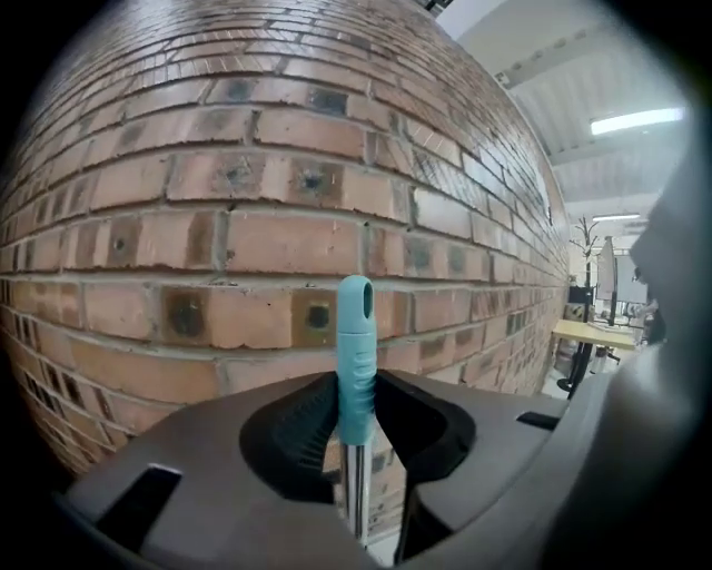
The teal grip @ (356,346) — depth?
about 9.1cm
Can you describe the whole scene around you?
A wide-angle view shows a brick wall filling most of the frame, with a teal-topped metal pole held between two black gripper fingers in front of it. Off to the right is a bright indoor space with a light-coloured table and some other items in the background. Lit strip lights hang from the pale ceiling there.
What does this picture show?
My gripper is holding a teal-handled pole with a shiny metal shaft in front of a brick wall.
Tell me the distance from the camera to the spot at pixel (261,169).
about 11.6cm
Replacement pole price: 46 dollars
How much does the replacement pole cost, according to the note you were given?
The replacement pole costs 46 dollars.
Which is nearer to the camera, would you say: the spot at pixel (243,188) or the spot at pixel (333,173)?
the spot at pixel (243,188)
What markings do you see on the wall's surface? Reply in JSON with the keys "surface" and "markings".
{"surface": "brick wall", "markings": "dark, scorched-looking spots and patches on many bricks"}
